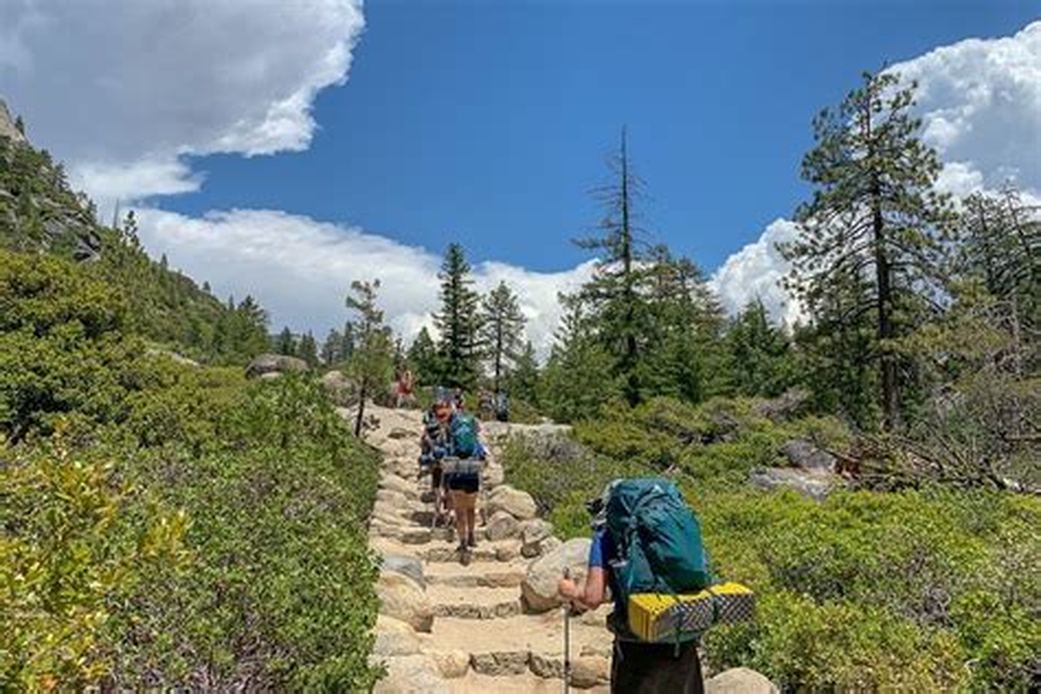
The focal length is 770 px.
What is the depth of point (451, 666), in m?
6.266
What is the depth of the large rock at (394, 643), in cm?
543.0
